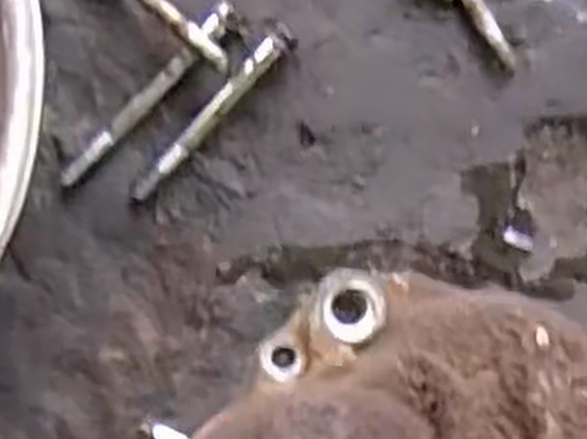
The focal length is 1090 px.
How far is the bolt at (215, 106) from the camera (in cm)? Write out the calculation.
Endpoints: (288, 30), (136, 204)
True span ≈ 6.7 cm
Apparent span = sqrt((288 - 136)^2 + (204 - 30)^2) = 231 px
Depth = focal length * true span / apparent span = 1090 * 6.7 / 231 = 31.6 cm
